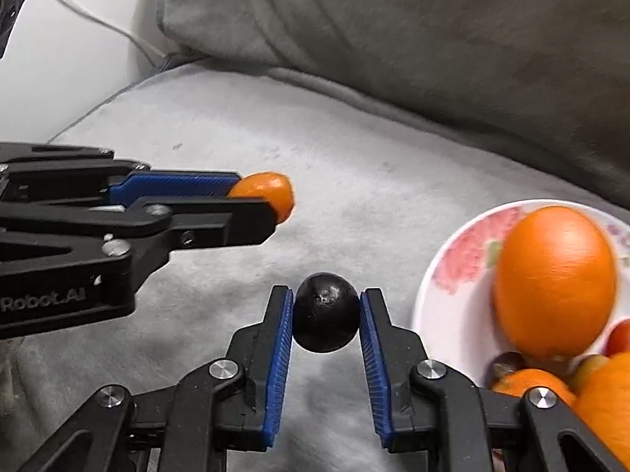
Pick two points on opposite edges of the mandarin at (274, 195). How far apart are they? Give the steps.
Actual size: about 2.5 cm
Edges: (241, 178), (294, 206)
Size in pixels = sqrt((294 - 241)^2 + (206 - 178)^2) = 60 px
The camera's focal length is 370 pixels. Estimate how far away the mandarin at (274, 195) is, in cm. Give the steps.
Depth = focal length * actual size / size in pixels = 370 * 2.5 / 60 = 15.4 cm
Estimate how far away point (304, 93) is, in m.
0.364
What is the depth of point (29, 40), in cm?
28.7
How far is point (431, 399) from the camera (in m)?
0.073
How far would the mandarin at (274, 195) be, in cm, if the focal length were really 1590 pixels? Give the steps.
Depth = focal length * actual size / size in pixels = 1590 * 2.5 / 60 = 66.2 cm
